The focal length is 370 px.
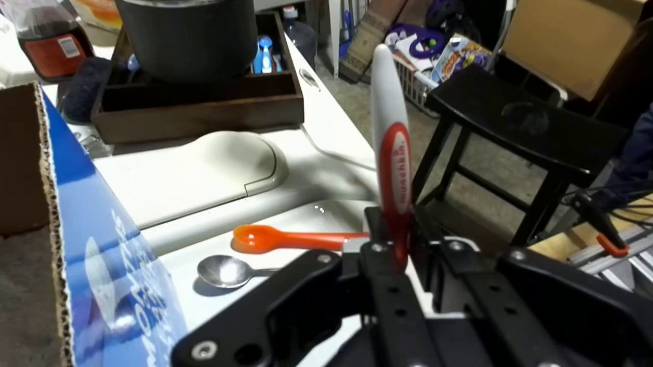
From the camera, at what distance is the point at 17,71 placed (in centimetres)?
68.7

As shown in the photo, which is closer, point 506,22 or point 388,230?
point 388,230

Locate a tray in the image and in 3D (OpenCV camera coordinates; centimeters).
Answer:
[203, 120], at (-18.4, -9.6, 55.0)

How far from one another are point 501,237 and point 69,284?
1656mm

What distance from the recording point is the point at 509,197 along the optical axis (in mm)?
1392

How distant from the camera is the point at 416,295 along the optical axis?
0.311 ft

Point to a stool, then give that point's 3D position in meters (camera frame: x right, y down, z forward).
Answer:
(530, 122), at (0.544, -0.171, 1.012)

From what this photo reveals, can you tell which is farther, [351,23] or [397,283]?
[351,23]

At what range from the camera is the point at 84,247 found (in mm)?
176

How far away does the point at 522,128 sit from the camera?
3.255 ft

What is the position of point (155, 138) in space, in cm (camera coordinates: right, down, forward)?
(-25.6, -7.0, 55.2)

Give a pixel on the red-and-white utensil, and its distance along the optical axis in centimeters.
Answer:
[394, 157], 14.8 centimeters

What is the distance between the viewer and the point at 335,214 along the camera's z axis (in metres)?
0.49

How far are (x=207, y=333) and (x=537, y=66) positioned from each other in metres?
1.92

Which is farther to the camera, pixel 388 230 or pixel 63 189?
pixel 63 189

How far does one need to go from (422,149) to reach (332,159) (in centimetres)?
151.5

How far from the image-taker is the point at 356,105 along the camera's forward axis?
7.474 feet

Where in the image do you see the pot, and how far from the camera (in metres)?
[189,46], 0.506 metres

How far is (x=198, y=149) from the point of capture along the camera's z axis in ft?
1.73

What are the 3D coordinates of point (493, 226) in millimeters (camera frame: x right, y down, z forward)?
(706, 176, 1612)

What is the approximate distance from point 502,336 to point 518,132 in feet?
3.37
